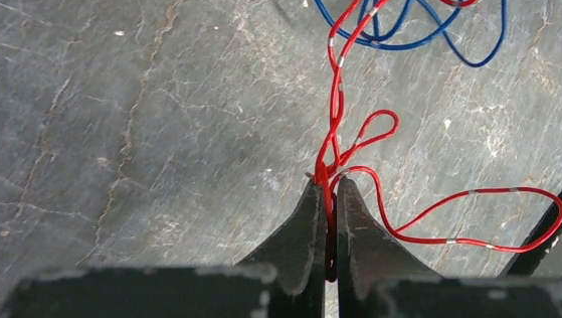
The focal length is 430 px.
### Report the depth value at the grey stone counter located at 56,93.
Approximately 13.2 cm.

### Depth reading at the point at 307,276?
About 7.2 cm.

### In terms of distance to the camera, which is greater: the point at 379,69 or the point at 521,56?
the point at 521,56

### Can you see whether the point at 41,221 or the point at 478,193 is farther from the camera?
The point at 478,193 lies farther out.

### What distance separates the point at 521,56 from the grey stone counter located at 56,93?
Roughly 21.1 cm in a straight line.

